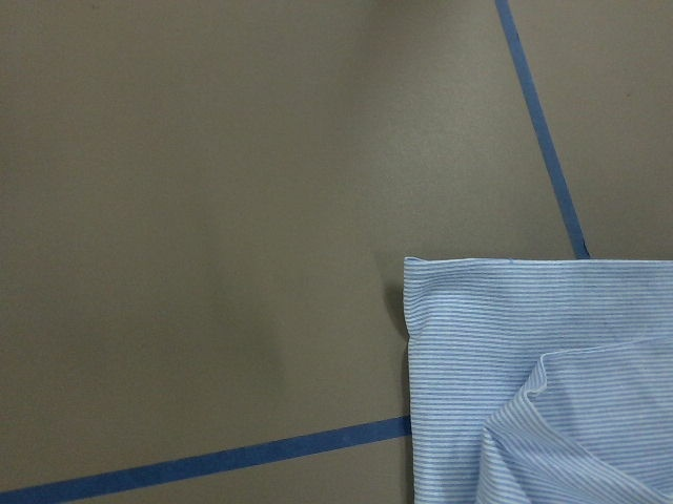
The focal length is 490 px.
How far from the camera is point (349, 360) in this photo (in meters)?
0.265

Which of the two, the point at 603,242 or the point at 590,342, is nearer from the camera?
the point at 590,342

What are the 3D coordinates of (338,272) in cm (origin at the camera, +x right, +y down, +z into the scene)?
(0.1, 1.0, 27.8)

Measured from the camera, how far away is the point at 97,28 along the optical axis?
0.994ft

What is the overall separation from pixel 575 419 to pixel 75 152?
31.6 centimetres

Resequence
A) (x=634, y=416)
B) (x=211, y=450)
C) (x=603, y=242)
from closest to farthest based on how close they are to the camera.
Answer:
(x=211, y=450)
(x=634, y=416)
(x=603, y=242)

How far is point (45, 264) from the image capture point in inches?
10.29

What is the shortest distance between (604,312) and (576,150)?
0.352 feet

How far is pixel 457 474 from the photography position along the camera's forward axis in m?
0.251

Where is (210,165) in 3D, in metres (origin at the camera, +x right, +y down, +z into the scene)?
(-0.074, -0.053, 0.287)

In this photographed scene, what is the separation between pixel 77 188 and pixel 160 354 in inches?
4.17

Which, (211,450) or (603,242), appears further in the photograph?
(603,242)

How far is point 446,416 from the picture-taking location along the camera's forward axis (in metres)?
0.259

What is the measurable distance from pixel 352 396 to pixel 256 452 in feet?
0.185

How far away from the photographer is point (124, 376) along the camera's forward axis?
25.1cm

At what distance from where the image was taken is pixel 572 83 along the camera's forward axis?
332mm

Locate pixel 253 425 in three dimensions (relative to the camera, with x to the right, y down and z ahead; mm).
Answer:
(-43, 88, 251)

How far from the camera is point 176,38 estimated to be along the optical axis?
0.307m

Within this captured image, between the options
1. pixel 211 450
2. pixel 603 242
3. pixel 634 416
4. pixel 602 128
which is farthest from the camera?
pixel 602 128

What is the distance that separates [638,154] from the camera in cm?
32.3

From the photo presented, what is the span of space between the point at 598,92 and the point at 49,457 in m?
0.393

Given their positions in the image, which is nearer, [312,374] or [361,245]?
[312,374]

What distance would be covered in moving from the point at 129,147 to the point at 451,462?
24.9 centimetres
